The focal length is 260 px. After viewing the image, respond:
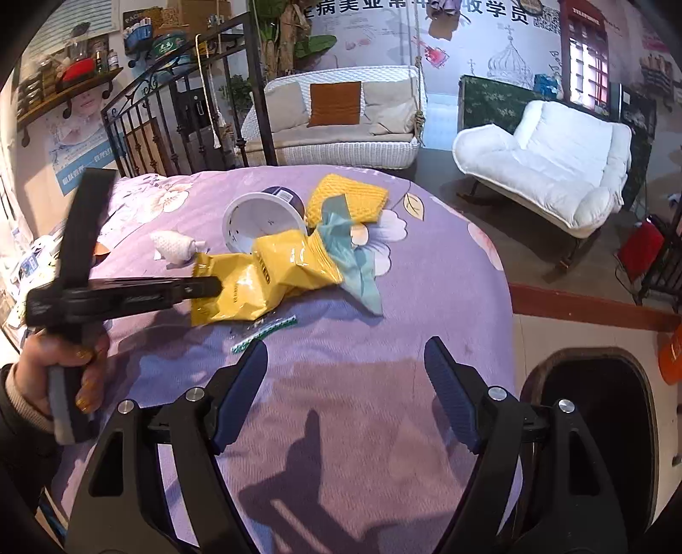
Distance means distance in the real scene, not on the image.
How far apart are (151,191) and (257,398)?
0.691m

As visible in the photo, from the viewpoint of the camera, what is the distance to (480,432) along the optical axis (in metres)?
0.061

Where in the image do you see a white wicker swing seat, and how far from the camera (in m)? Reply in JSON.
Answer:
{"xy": [337, 128], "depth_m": 1.404}

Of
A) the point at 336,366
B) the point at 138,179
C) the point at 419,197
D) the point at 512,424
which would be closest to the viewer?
the point at 512,424

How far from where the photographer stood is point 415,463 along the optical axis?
117 mm

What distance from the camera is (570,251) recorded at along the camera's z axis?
2.835 feet

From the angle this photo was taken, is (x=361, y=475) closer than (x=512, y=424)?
No

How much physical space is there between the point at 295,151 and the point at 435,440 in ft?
4.743

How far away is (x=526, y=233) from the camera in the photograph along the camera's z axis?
1059 millimetres

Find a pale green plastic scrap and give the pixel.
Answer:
(354,256)

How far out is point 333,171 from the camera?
39.8 cm

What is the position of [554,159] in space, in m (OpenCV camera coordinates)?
(1.162, -0.652, 1.010)

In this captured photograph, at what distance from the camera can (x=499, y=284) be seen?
23.6 cm

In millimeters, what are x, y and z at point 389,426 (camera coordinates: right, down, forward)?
(26, 90, 137)

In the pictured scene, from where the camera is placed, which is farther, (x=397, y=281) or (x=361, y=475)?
(x=397, y=281)

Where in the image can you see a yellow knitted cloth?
(351, 198)

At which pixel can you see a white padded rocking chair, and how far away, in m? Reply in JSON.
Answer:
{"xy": [550, 171], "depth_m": 0.861}

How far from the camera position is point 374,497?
0.340ft

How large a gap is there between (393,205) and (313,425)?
0.841 feet

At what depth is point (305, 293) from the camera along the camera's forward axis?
239mm

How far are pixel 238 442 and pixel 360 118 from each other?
5.783 ft
